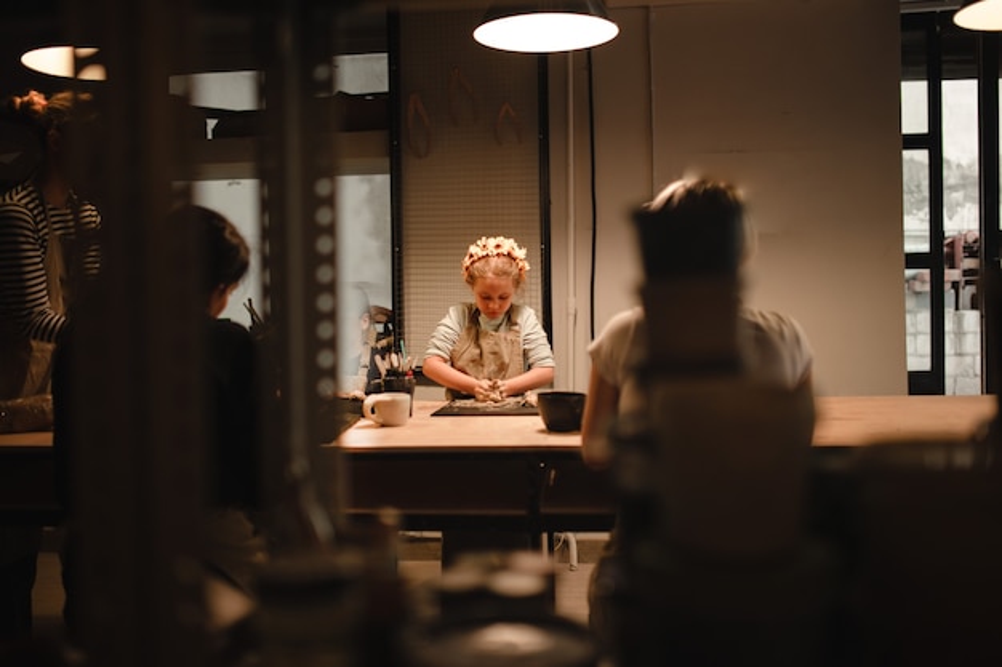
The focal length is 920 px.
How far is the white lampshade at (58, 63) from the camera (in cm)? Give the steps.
Endpoints: (20, 60), (103, 66)
Physical span ≈ 28.5 cm
Apparent span = √((103 − 20)² + (66 − 60)²) = 83 px
Depth = focal length × physical span ÷ apparent span = 920 × 28.5 ÷ 83 = 315.9 cm
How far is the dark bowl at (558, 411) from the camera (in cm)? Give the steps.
Endpoints: (537, 407), (584, 407)
Physical span ≈ 14.4 cm
Apparent span = 584 − 537 = 47 px
Depth = focal length × physical span ÷ apparent span = 920 × 14.4 ÷ 47 = 281.9 cm
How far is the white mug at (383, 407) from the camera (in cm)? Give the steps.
Endpoints: (362, 408), (410, 408)
Physical span ≈ 16.3 cm
Apparent span = 410 − 362 = 48 px
Depth = focal length × physical span ÷ apparent span = 920 × 16.3 ÷ 48 = 312.4 cm
